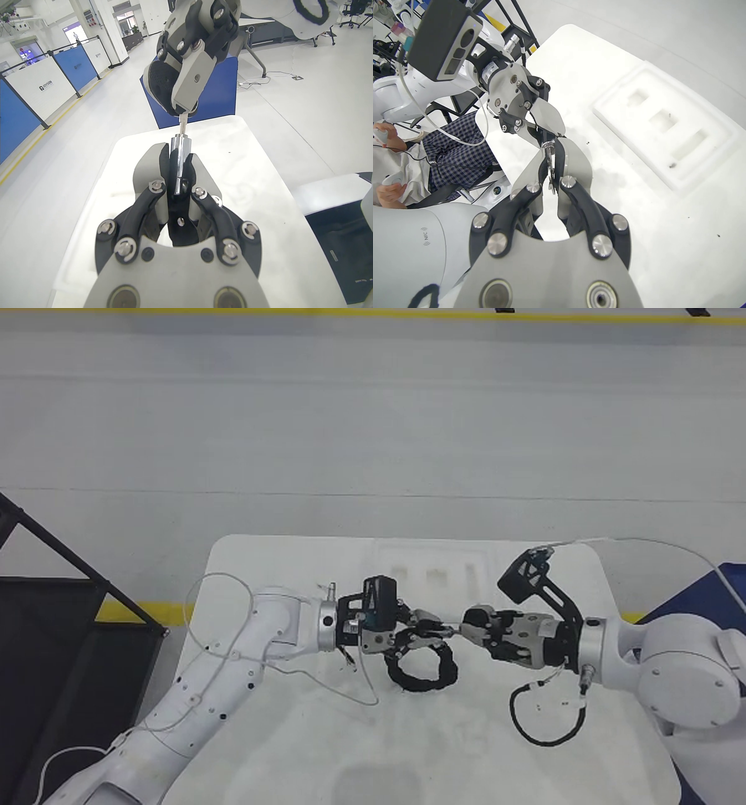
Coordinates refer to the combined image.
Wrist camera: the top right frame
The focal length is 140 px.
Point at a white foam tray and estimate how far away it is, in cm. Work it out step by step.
Pixel: (663, 123)
Edge pixels: (636, 153), (695, 92)
Size in the image = sqrt((695 - 636)^2 + (153 - 92)^2) = 85 px
Real size: about 22.2 cm
Distance = focal length * real size / size in the image = 140 * 22.2 / 85 = 36.6 cm
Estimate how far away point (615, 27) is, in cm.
118.8
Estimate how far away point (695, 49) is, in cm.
91.9
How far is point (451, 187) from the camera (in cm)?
61.2
